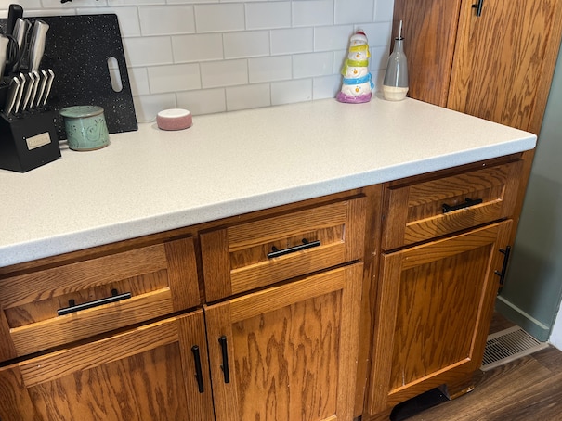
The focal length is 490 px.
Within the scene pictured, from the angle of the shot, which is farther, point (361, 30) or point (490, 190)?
point (361, 30)

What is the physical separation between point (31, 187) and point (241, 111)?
732mm

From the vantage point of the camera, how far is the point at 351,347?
4.25ft

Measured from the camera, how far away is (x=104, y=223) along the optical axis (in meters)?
0.86

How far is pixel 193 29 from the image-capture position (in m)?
1.41

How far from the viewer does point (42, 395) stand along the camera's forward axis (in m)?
0.97

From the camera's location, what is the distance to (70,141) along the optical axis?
3.97 ft

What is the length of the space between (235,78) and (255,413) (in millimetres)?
977

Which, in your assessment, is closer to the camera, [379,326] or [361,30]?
[379,326]

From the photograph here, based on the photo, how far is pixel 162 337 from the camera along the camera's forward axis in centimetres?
102

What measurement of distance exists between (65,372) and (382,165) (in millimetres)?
787

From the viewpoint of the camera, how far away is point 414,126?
136 centimetres

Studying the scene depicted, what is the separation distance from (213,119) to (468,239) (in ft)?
2.69

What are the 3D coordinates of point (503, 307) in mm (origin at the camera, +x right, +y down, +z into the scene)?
(960, 420, 2103)

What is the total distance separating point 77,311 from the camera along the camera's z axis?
0.92m

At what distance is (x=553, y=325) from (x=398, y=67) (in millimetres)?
1181

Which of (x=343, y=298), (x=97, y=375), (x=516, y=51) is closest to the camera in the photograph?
(x=97, y=375)

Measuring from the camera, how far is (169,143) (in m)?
1.28

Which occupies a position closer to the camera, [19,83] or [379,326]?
[19,83]

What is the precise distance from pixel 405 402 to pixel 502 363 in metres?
0.44

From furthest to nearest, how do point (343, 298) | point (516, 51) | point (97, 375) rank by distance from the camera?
point (516, 51)
point (343, 298)
point (97, 375)

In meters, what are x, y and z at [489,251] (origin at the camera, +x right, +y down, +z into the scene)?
(0.60, 0.12, 1.40)

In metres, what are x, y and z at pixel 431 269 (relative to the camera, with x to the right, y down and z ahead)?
(0.41, 0.16, 1.32)
